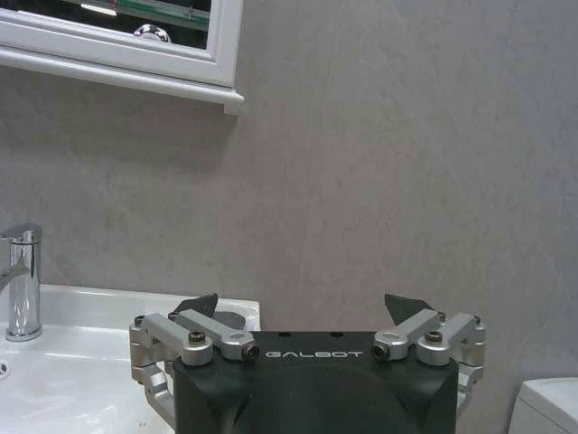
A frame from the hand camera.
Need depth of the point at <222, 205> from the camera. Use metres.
0.689
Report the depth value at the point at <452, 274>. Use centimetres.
79.2
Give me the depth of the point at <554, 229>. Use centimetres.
81.4
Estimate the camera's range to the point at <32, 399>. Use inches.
21.0
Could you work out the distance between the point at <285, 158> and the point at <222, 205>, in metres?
0.155
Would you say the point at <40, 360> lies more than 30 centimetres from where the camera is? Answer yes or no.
yes
